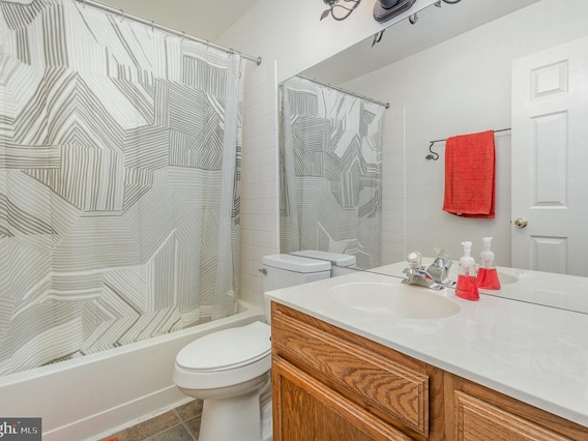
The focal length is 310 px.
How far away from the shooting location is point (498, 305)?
0.84 metres

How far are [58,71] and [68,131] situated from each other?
261 millimetres

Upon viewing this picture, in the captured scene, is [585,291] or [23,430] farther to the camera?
[23,430]

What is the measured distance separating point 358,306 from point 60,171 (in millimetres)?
1430

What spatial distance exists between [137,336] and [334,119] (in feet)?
4.96

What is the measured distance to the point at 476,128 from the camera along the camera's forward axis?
3.29 ft

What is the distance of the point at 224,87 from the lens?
6.14 feet

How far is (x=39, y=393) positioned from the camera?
131 cm

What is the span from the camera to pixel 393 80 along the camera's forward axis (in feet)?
3.99

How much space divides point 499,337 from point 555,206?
1.51 feet

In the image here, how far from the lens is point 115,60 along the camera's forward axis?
5.01 ft

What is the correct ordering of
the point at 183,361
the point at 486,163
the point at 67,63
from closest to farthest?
the point at 486,163 < the point at 183,361 < the point at 67,63

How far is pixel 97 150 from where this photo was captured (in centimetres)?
150

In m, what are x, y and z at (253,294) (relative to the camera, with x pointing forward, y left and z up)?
(2.12, 0.28, -0.51)

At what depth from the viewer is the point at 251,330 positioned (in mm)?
1474

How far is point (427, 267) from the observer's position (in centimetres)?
109

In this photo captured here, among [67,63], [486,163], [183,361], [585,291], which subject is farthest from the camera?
[67,63]

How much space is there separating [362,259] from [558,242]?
0.69 m

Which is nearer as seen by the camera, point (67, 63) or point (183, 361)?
point (183, 361)

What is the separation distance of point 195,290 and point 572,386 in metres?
1.68

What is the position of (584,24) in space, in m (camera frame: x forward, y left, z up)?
(0.78, -0.75, 0.51)

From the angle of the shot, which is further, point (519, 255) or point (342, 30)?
point (342, 30)

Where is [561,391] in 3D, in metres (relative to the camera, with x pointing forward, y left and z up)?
(0.46, -0.41, -0.26)
